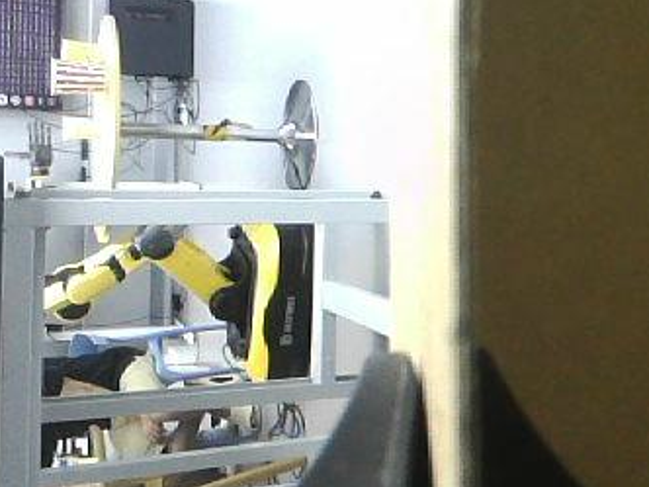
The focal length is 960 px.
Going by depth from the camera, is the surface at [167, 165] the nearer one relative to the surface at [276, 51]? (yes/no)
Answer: no
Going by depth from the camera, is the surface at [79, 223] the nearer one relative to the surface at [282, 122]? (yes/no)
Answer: yes
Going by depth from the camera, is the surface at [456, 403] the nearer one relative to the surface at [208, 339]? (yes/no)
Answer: yes
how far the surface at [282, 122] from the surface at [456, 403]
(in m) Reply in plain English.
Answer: I get 3.60 metres.
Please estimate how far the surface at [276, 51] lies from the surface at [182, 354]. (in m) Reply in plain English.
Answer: About 1.24 metres, straight-line.
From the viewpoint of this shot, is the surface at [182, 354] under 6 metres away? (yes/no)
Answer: yes
